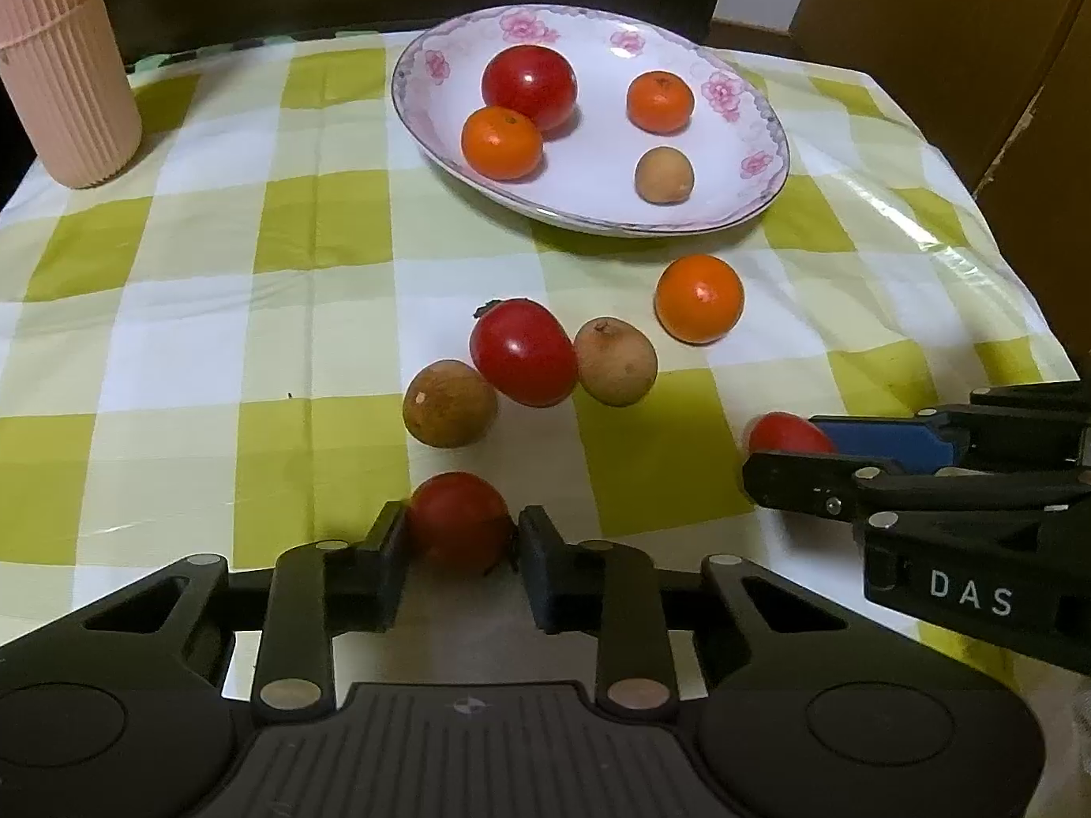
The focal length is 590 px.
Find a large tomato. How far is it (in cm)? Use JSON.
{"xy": [519, 347], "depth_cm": 18.1}
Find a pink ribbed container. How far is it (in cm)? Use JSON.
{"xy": [24, 26], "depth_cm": 15.8}
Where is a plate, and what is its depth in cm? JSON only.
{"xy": [735, 140], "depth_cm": 25.3}
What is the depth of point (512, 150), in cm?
22.3
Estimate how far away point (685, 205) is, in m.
0.238
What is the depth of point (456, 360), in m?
0.184
